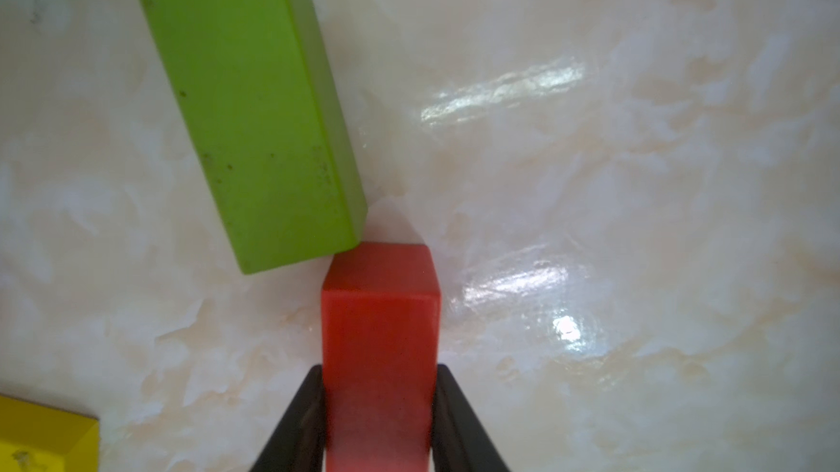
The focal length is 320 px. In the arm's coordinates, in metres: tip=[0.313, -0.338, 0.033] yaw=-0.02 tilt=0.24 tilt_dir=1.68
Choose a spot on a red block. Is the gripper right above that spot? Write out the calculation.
Red block: pixel (381, 309)
Spot straight below the gripper: (379, 379)
Gap right in the image ≈ 0.000 m
Gap up in the image ≈ 0.029 m
Image right, in the arm's axes = (cos(yaw), sin(yaw)) = (cos(-0.02), sin(-0.02)) = (1.000, -0.020)
Image up, in the arm's axes = (-sin(yaw), cos(yaw)) = (0.020, 1.000)
Move = gap right * image right + gap up * image up = 0.000 * (1.000, -0.020) + 0.029 * (0.020, 1.000) = (0.001, 0.029) m
Target = tip + move = (0.313, -0.338) + (0.001, 0.029) = (0.314, -0.309) m
Length of the move = sqrt(0.001^2 + 0.029^2) = 0.029 m
Lined up (within 0.02 m)? 0.029 >= 0.02, so no
